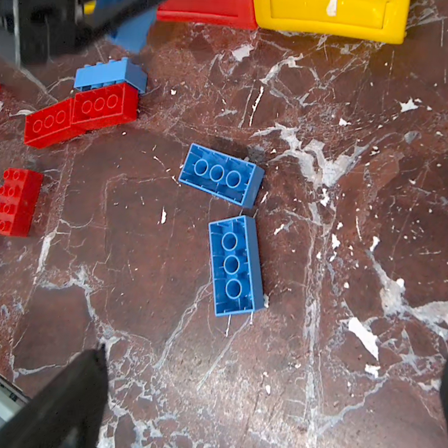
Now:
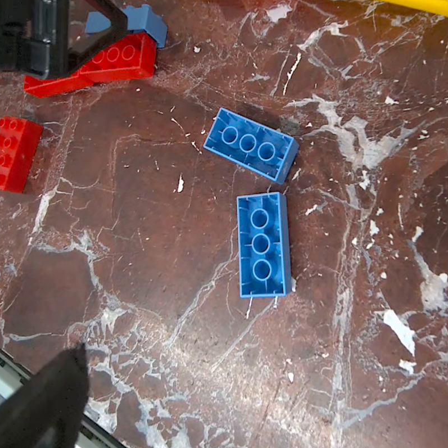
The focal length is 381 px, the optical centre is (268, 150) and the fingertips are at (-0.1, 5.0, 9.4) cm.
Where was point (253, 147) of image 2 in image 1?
[222, 176]
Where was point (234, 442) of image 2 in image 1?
out of view
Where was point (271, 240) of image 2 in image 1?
[241, 260]
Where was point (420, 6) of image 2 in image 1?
[359, 35]
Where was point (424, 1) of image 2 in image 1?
[362, 31]
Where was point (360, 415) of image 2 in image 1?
[332, 421]
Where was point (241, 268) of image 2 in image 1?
[215, 289]
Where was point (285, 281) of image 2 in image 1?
[255, 297]
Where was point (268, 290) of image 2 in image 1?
[240, 307]
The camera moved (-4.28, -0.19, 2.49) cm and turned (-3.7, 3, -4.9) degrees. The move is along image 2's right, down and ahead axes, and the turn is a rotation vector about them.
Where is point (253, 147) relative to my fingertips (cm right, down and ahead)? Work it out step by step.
Match in image 1: (222, 176)
Lens distortion: small
Corrected for the turn = (222, 176) rotated by (3.7, -3, 4.9) degrees = (201, 147)
Disparity in x = 201 − 253 = -52 px
Pixels from centre = 201 − 268 = -67 px
Depth = (focal length × move right − pixels from centre × move ahead) ÷ disparity = (381 × (-4.28) − (-67) × 2.49) ÷ (-52) = (-1630.68 − (-166.83)) ÷ (-52) = -1463.85 ÷ (-52) = 28.2 cm
Right of the camera = (x − centre x) × depth ÷ focal length = (253 − 268) × 28.2 ÷ 381 = -1.1 cm
Down from the camera = (y − centre y) × depth ÷ focal length = (147 − 150) × 28.2 ÷ 381 = -0.2 cm
Offset = (right, down, depth) − fingertips = (-1.1, -0.2, 28.2) − (-0.1, 5.0, 9.4) = (-1.0, -5.2, 18.8) cm
Between the fingers? no
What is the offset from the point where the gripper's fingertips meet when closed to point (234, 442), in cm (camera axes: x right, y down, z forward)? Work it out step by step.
Match in image 1: out of view, so can't triangulate
Depth by eye ≈ 25.8 cm
Right of the camera ≈ -2.3 cm
Down from the camera ≈ 18.5 cm
Offset = (right, down, depth) − fingertips = (-2.3, 18.5, 25.8) − (-0.1, 5.0, 9.4) = (-2.2, 13.5, 16.4) cm
Between the fingers? no
